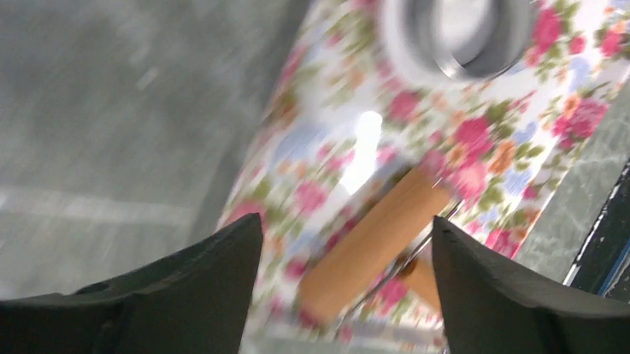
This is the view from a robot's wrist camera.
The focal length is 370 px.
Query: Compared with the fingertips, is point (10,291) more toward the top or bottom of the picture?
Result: Bottom.
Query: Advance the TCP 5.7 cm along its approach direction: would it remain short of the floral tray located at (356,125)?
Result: Yes.
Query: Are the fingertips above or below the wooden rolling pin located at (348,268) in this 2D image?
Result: Above.
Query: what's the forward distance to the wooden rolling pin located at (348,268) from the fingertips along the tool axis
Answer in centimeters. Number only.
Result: 1.5
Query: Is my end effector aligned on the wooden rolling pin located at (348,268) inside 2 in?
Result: No.
